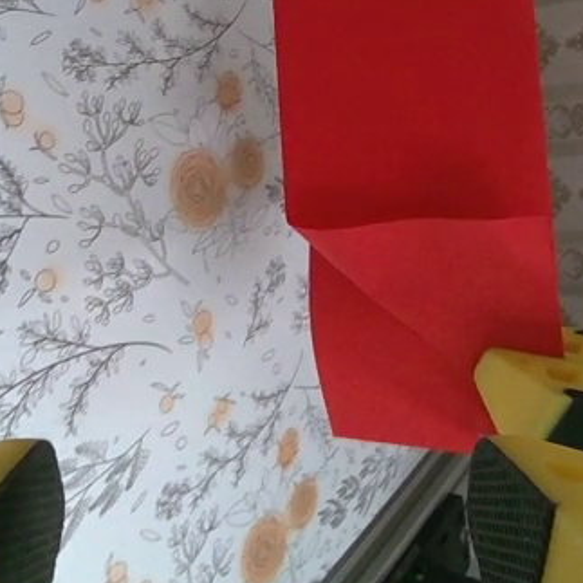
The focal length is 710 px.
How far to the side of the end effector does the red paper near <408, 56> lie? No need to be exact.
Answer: 6 cm to the right.
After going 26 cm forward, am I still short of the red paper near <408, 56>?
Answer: No.
